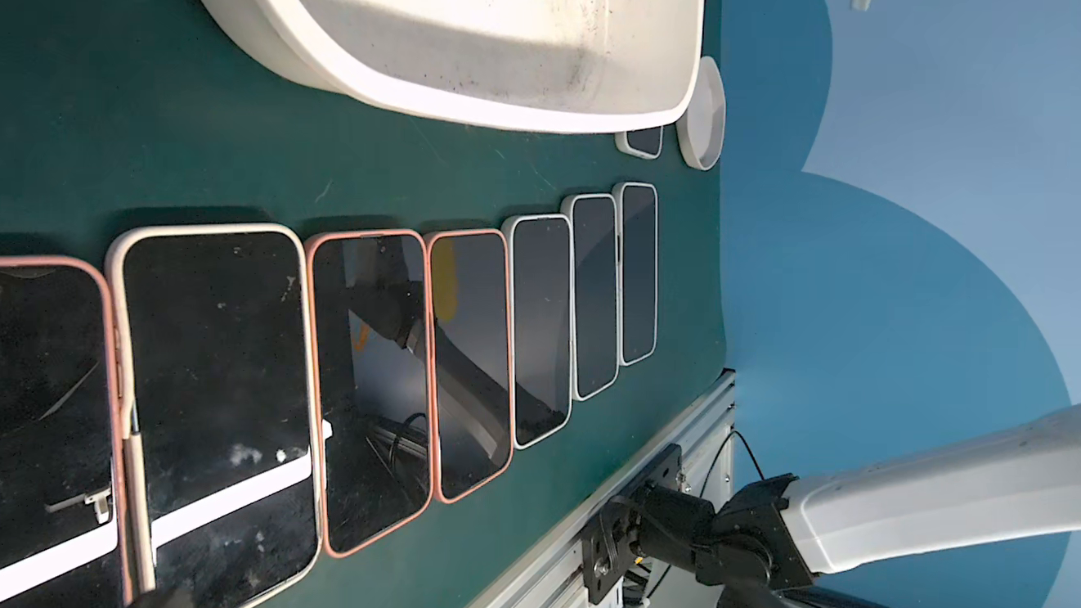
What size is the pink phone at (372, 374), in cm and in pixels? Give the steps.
Physical size: about 14.9 cm
Endpoints: (365, 231), (381, 536)
Size in pixels = sqrt((381 - 365)^2 + (536 - 231)^2) = 305 px
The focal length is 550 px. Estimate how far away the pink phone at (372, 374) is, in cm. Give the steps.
Depth = focal length * physical size / size in pixels = 550 * 14.9 / 305 = 26.9 cm
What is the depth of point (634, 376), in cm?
51.8
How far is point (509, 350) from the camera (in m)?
0.365
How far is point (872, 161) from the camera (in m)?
0.602
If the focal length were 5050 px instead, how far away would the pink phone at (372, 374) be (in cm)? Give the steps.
Depth = focal length * physical size / size in pixels = 5050 * 14.9 / 305 = 246.7 cm
